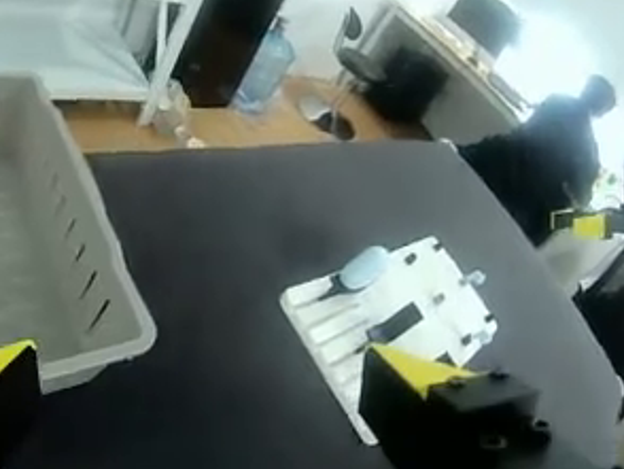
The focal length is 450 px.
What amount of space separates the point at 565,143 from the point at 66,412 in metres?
1.89

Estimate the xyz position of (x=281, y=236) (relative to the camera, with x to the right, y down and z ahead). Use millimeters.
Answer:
(-30, 2, 441)

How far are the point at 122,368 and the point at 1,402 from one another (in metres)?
0.21

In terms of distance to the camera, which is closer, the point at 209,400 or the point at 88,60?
the point at 209,400

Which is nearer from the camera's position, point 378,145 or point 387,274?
point 387,274

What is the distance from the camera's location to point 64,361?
180 mm

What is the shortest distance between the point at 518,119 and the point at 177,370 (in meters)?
2.21

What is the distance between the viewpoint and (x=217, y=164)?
18.06 inches

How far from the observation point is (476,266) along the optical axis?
2.105 feet

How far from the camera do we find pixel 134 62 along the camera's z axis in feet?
5.17

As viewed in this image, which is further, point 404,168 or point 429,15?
point 429,15

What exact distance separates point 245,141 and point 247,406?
1.68 m

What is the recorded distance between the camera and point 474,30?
8.055ft

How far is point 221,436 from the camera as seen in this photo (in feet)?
0.90

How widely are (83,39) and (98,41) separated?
65 millimetres

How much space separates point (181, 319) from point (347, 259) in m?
0.21

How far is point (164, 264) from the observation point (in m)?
0.34

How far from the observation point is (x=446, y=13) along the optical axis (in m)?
2.76

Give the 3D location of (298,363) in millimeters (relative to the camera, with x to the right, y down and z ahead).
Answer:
(-8, 104, 351)

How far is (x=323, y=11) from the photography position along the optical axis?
228.4cm

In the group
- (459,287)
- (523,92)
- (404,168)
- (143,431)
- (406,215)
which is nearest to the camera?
(143,431)

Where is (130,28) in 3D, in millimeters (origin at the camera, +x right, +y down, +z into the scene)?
(-735, -870, 1622)

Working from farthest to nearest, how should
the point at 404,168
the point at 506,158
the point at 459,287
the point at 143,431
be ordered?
the point at 506,158, the point at 404,168, the point at 459,287, the point at 143,431
